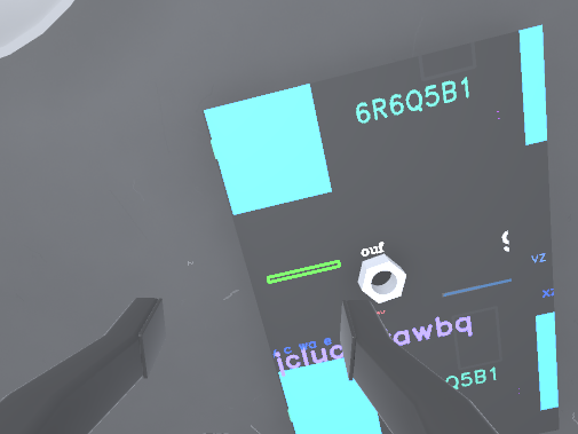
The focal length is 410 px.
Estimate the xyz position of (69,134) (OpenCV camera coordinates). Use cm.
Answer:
(-10.5, -3.9, 19.6)

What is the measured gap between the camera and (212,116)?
0.596 feet

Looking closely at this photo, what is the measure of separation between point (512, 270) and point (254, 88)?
156 millimetres

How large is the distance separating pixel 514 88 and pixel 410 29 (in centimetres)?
5.3

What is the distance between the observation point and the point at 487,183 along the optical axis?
195mm

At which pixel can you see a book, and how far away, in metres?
[418,202], 0.196 metres

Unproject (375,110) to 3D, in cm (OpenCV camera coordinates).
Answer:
(3.8, -4.7, 18.4)

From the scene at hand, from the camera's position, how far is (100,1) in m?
0.181

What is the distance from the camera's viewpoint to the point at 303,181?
0.628 feet

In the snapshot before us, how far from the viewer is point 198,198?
0.678 ft

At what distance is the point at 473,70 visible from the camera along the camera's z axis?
0.181m

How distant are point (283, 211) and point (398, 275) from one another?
6.3 centimetres

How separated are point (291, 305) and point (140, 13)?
0.153 m

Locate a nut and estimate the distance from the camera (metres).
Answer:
(386, 287), 0.203 metres

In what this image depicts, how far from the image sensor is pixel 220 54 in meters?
0.189

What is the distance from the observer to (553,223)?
0.218m

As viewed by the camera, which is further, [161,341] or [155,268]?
[155,268]
